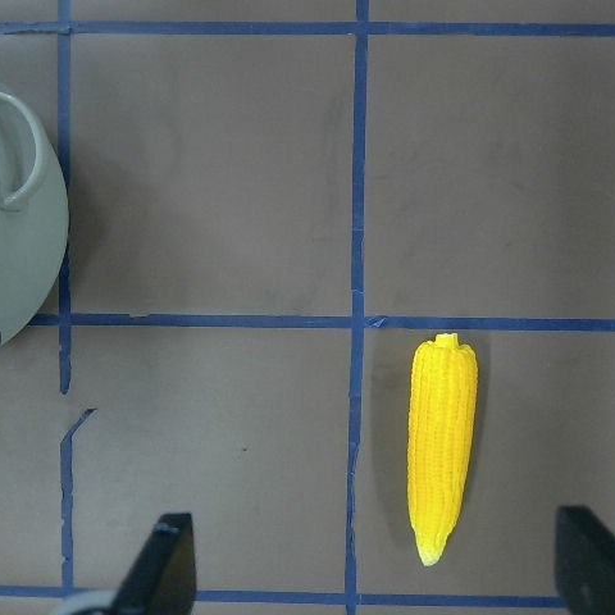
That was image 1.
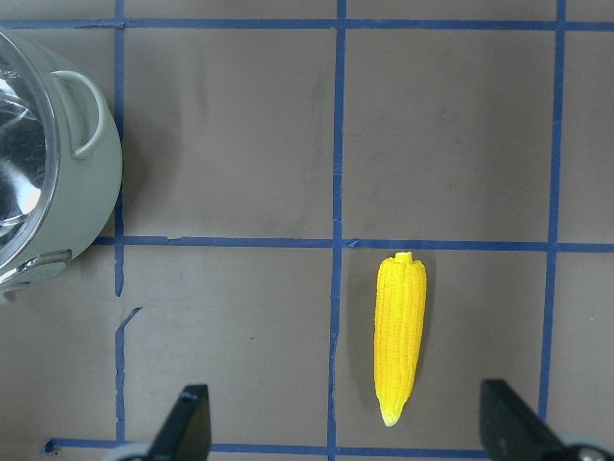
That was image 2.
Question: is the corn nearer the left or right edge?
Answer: right

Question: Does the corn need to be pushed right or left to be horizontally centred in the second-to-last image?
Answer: left

